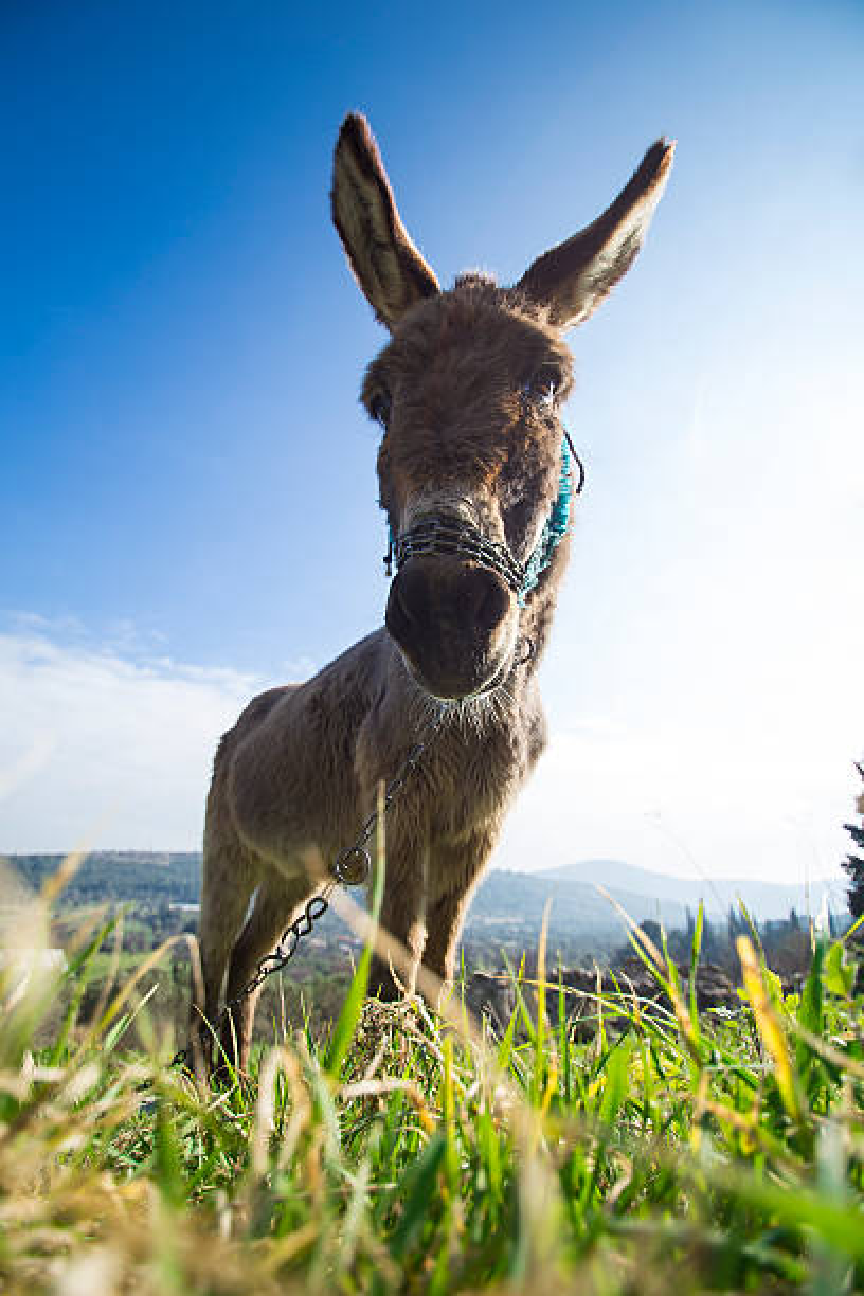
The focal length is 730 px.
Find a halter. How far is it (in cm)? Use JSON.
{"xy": [490, 549], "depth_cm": 69.9}
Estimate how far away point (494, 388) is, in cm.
83.3
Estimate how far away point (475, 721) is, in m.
0.916
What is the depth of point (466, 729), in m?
0.922
